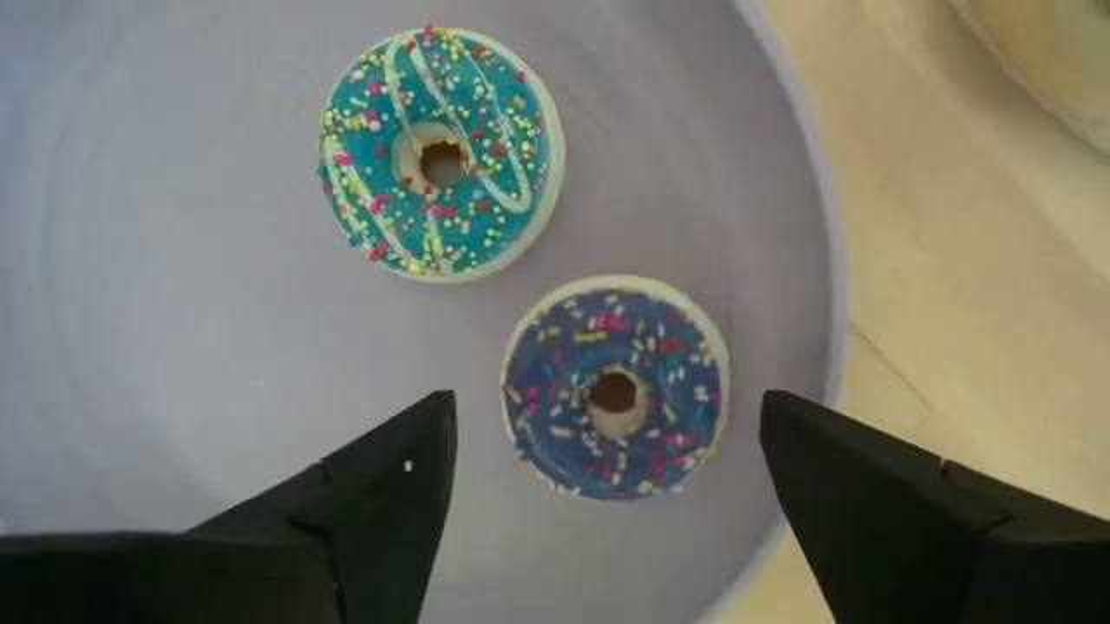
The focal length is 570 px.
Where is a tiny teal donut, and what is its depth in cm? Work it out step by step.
Pixel: (441, 155)
Edge pixels: (319, 146), (562, 163)
Size in pixels = √((562 − 319)² + (163 − 146)²) = 244 px
True size ≈ 4.6 cm
Depth = focal length × true size ÷ size in pixels = 570 × 4.6 ÷ 244 = 10.7 cm
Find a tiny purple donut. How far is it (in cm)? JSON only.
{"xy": [614, 390], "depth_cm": 10.8}
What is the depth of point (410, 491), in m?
0.081
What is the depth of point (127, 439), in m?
0.139
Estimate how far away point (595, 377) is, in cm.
10.5
